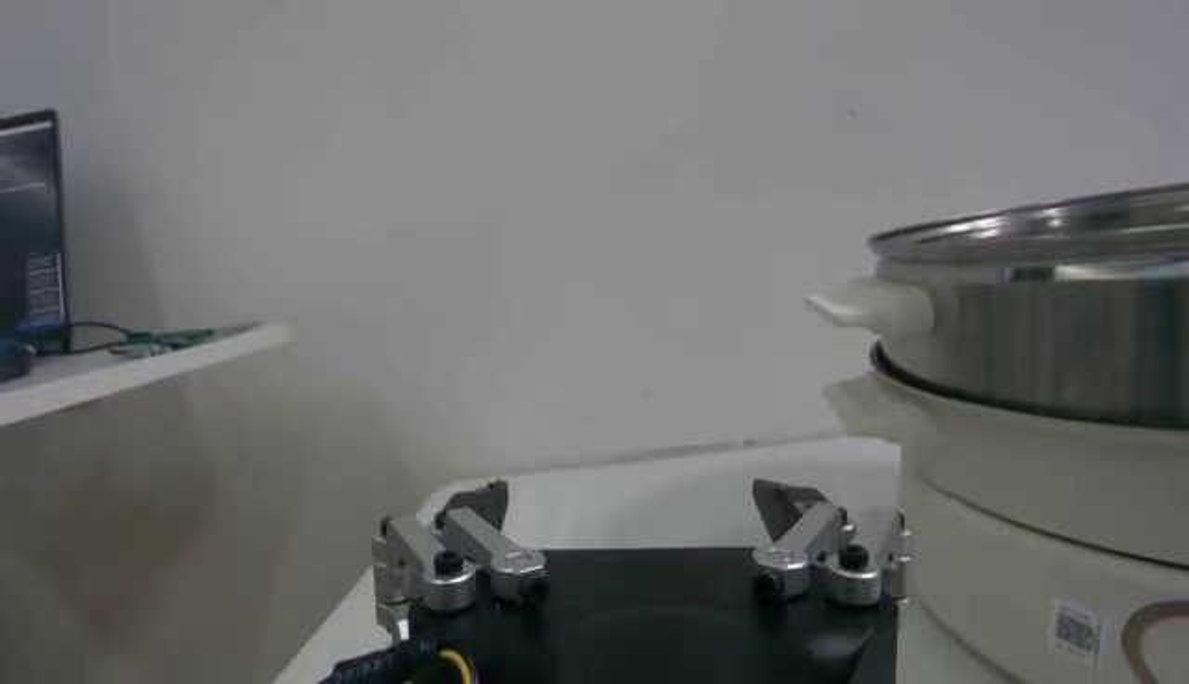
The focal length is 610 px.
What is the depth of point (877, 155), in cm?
59.9
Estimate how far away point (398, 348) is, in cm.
69.9
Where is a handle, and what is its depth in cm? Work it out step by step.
Position in the image: (877, 305)
Opposite edges: (825, 293), (933, 320)
Span in pixels = sqrt((933 - 825)^2 + (320 - 293)^2) = 111 px
Physical span: about 6.0 cm
Depth = focal length * physical span / span in pixels = 610 * 6.0 / 111 = 33.0 cm
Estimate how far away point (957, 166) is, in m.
0.592
